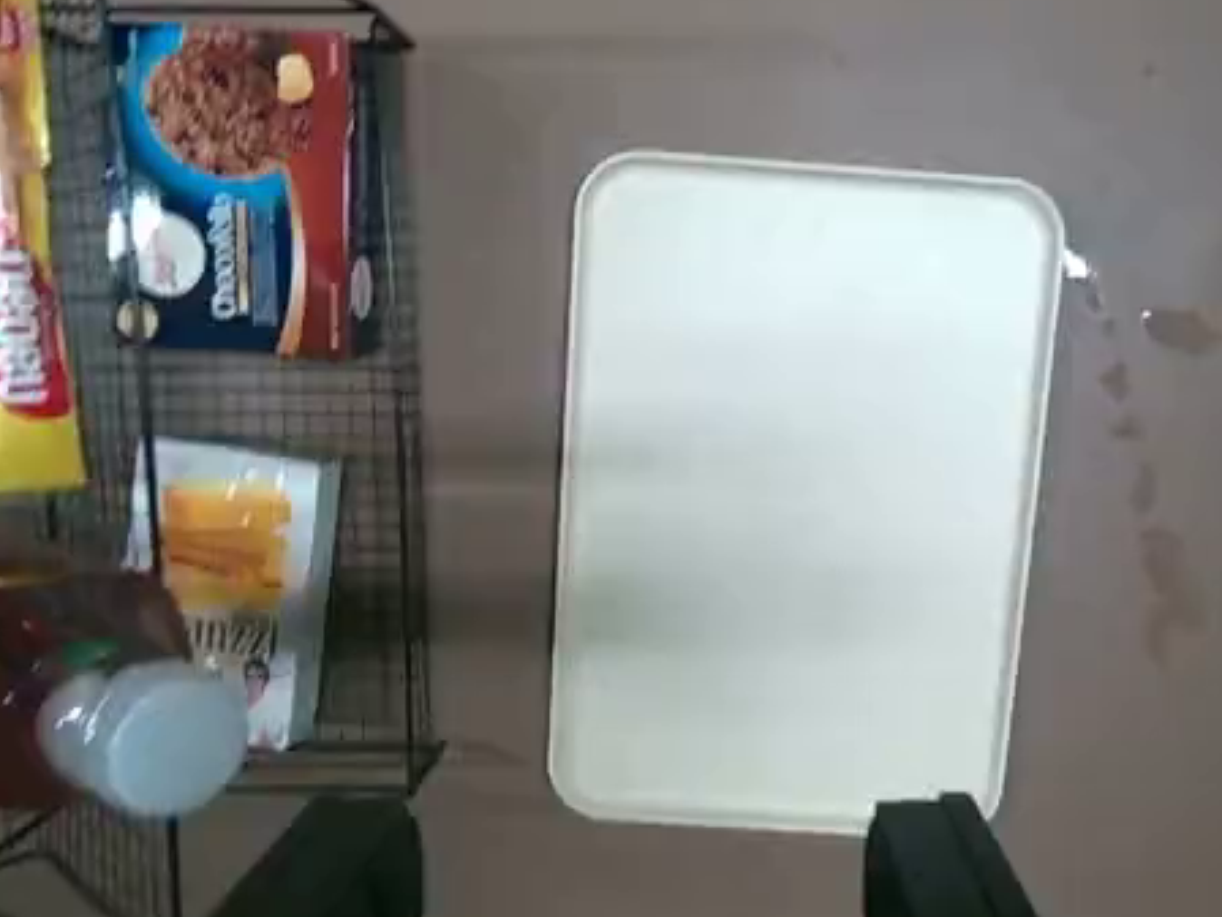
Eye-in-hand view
Hey, how wide's the white tray at pixel [785, 493], in inches?
Answer:
11 in.
